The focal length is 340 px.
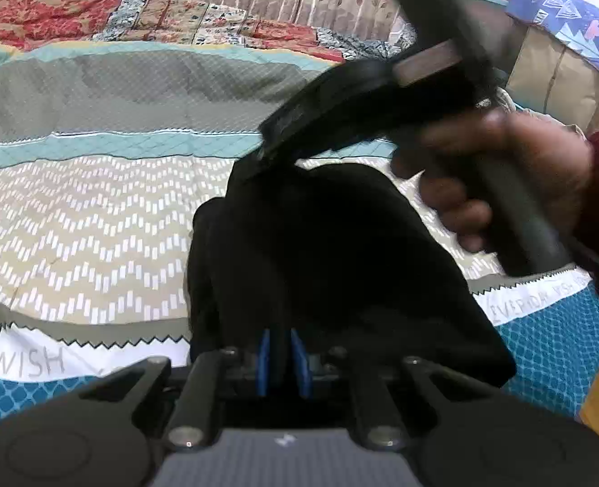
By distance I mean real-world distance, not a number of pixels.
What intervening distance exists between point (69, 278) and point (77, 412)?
21.8cm

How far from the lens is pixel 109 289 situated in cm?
23.3

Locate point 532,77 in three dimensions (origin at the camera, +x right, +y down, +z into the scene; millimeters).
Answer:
(731, -526, 773)

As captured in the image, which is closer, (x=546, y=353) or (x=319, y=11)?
(x=546, y=353)

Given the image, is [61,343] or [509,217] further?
[61,343]

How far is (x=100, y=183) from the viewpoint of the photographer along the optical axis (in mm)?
339

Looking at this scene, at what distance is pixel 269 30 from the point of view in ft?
3.116

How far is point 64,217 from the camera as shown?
0.278 metres

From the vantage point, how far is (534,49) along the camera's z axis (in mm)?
733

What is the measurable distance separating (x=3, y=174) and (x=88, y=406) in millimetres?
455

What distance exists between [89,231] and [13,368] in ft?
0.520

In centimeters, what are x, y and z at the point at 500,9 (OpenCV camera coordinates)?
(75.6, -87.5, 85.9)

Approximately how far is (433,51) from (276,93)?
0.569 meters

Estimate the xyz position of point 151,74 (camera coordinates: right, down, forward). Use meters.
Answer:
(-0.278, -0.326, 0.542)

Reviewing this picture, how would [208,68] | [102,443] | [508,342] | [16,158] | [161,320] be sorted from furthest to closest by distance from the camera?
1. [208,68]
2. [16,158]
3. [508,342]
4. [161,320]
5. [102,443]

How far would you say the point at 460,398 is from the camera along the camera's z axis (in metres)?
0.073

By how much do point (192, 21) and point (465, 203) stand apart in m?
1.019

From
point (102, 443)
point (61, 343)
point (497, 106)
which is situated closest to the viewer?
point (102, 443)

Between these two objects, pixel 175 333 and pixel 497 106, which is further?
pixel 175 333

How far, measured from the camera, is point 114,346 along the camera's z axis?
0.197m

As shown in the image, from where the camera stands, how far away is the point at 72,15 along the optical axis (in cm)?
65.4

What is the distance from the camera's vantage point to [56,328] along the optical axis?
0.188 m

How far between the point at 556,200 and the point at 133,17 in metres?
1.063
